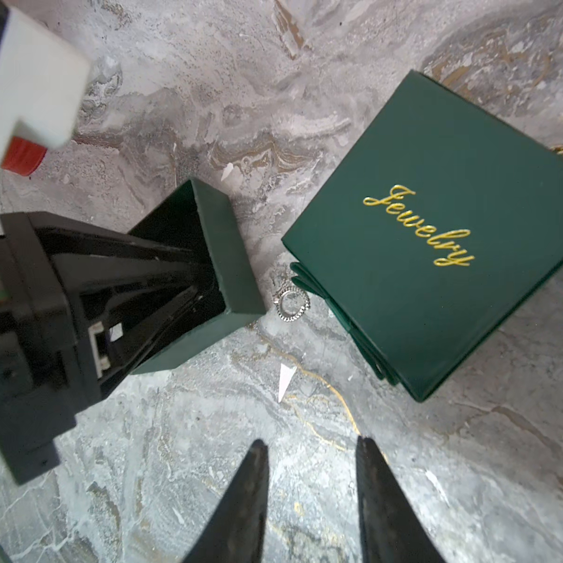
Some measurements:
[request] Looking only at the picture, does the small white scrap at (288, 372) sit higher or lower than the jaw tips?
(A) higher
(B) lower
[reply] A
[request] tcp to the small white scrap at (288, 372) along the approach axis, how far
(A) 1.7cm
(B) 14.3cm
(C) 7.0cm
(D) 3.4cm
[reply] C
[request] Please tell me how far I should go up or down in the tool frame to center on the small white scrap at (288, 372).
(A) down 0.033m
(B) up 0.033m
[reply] A
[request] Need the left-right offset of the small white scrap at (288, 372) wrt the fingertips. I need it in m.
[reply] left 0.016m
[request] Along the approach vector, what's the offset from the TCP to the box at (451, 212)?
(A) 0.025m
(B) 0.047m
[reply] B
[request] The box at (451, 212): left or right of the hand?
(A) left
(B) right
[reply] B
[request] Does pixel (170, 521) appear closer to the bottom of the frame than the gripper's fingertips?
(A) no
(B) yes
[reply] B
